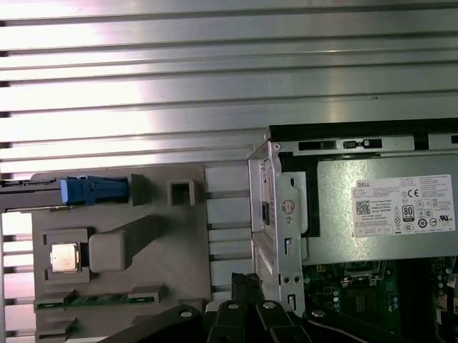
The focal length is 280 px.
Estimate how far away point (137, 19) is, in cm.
36.8
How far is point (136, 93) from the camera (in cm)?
36.5
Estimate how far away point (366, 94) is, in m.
0.373
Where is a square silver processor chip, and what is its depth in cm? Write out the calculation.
Pixel: (64, 255)
Edge pixels: (50, 257), (79, 257)
Apparent size = 79 - 50 = 29 px
Actual size ≈ 3.4 cm
Depth = focal length × actual size / apparent size = 280 × 3.4 / 29 = 32.8 cm
